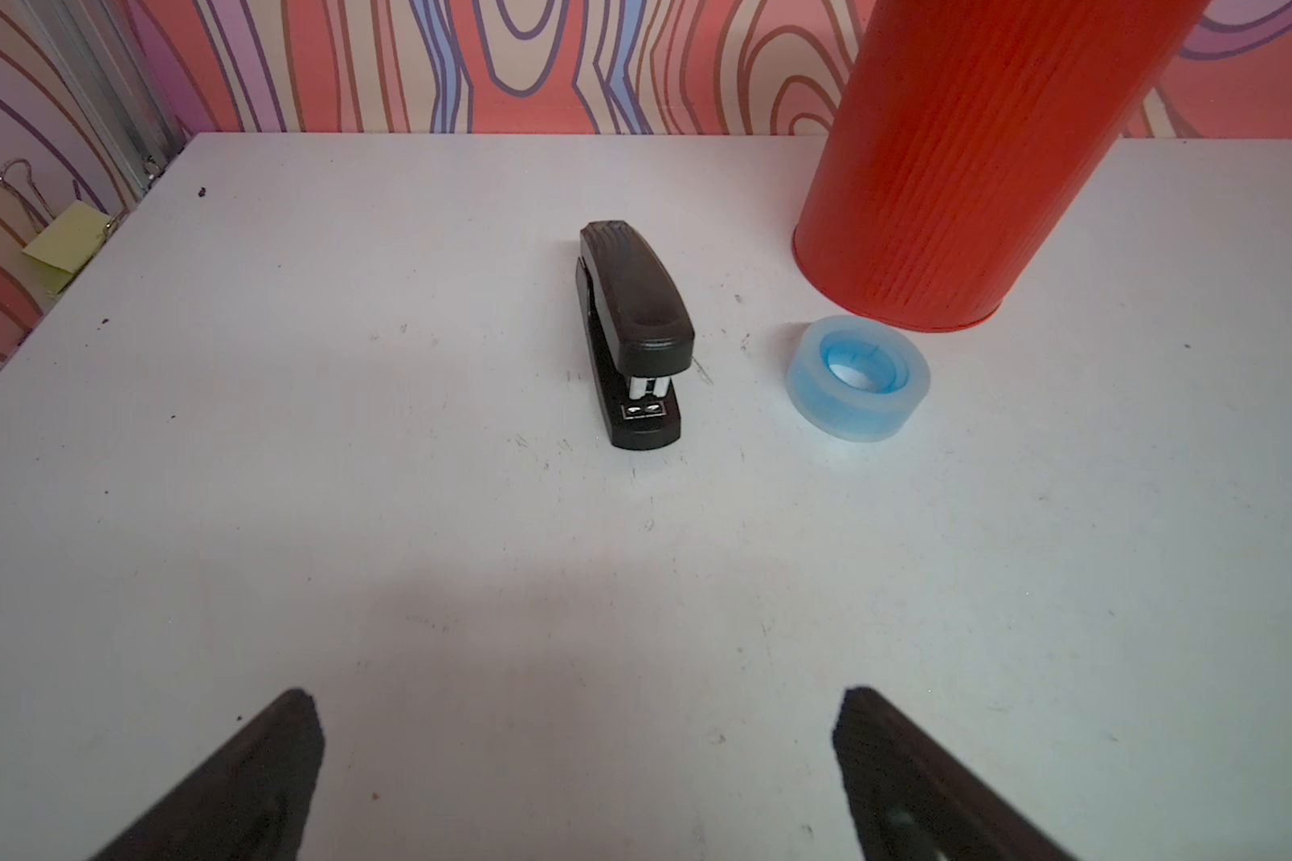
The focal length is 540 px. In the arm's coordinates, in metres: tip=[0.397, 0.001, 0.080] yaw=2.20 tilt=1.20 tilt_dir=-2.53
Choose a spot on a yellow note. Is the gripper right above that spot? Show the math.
Yellow note: pixel (65, 247)
Where the gripper would land: (566, 793)
Error right in the image: about -0.284 m
Error up in the image: about 0.245 m
Image right, in the arm's axes = (cos(yaw), sin(yaw)) = (cos(2.20), sin(2.20)) = (-0.589, 0.808)
Image up, in the arm's axes = (-sin(yaw), cos(yaw)) = (-0.808, -0.589)
Move = error right * image right + error up * image up = -0.284 * (-0.589, 0.808) + 0.245 * (-0.808, -0.589) = (-0.031, -0.374) m
Goal = tip + move = (0.397, 0.001) + (-0.031, -0.374) = (0.366, -0.373) m
Length of the move = sqrt((-0.031)^2 + (-0.374)^2) = 0.375 m
Lined up (within 0.02 m)? 0.375 >= 0.02, so no
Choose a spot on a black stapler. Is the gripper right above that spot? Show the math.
Black stapler: pixel (637, 319)
Where the gripper would land: (566, 793)
Error right in the image: about 0.024 m
Error up in the image: about 0.126 m
Image right, in the arm's axes = (cos(yaw), sin(yaw)) = (cos(2.20), sin(2.20)) = (-0.589, 0.808)
Image up, in the arm's axes = (-sin(yaw), cos(yaw)) = (-0.808, -0.589)
Move = error right * image right + error up * image up = 0.024 * (-0.589, 0.808) + 0.126 * (-0.808, -0.589) = (-0.116, -0.055) m
Goal = tip + move = (0.397, 0.001) + (-0.116, -0.055) = (0.281, -0.054) m
Length of the move = sqrt((-0.116)^2 + (-0.055)^2) = 0.128 m
Lined up (within 0.02 m)? 0.128 >= 0.02, so no
